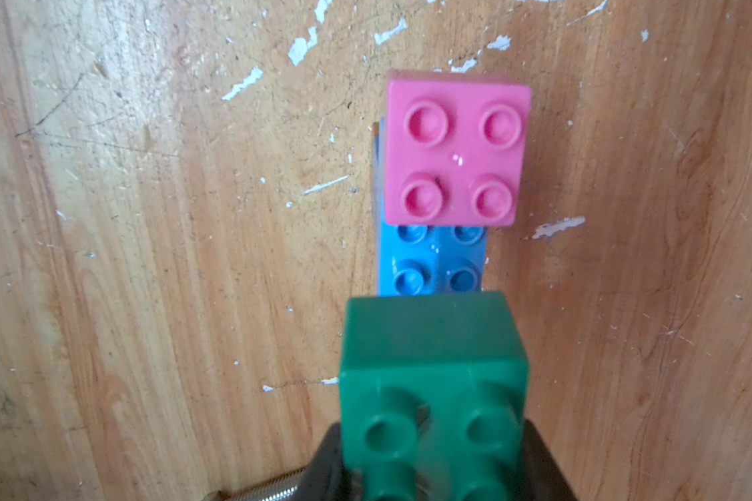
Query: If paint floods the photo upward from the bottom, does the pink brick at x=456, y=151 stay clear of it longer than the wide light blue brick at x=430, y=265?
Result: yes
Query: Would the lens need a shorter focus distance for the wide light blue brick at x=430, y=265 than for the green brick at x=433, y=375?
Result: no
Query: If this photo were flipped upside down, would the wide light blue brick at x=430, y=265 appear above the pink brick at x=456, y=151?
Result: yes
